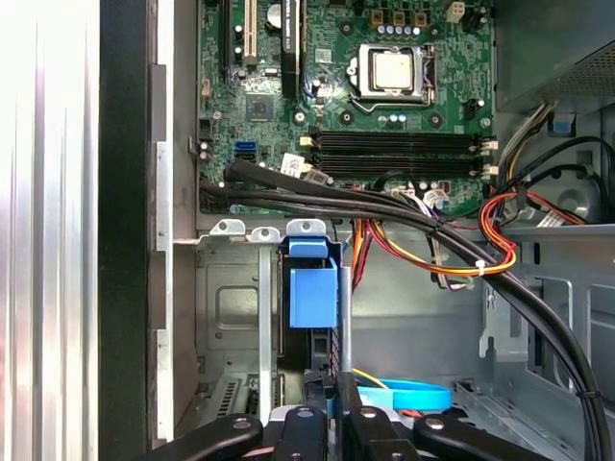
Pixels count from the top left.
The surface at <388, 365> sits 32.7cm from the camera.
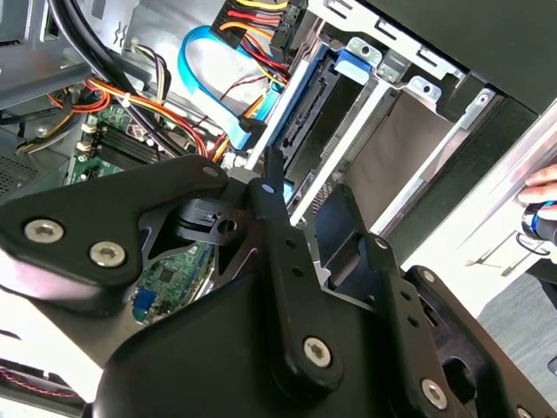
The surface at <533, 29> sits 13.7cm from the camera.
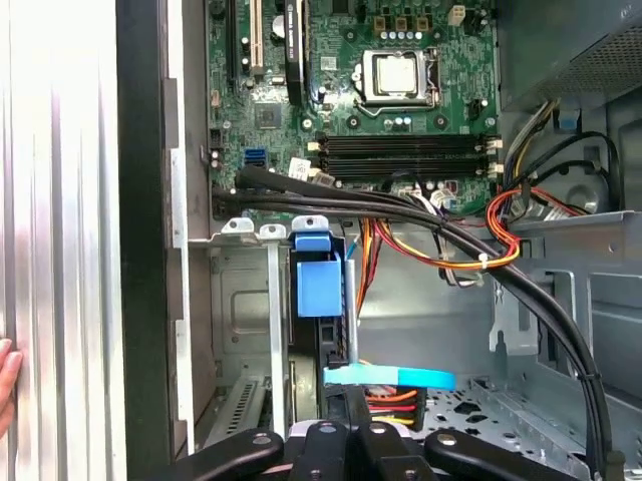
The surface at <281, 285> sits 19.5cm from the camera.
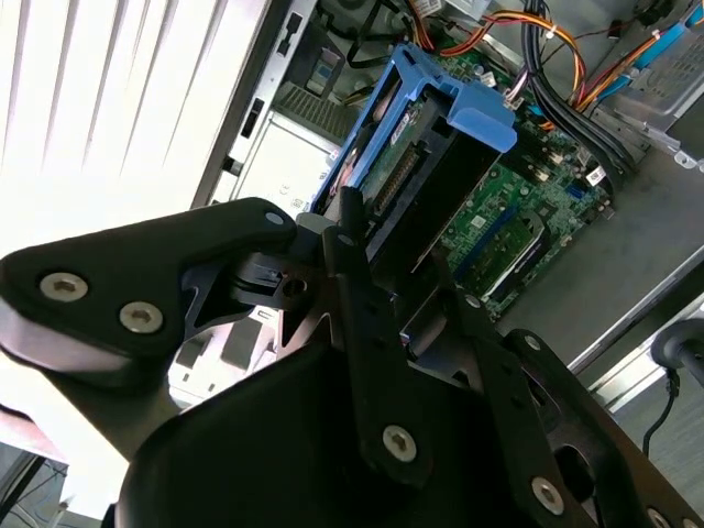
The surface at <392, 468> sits 6.2cm from the camera.
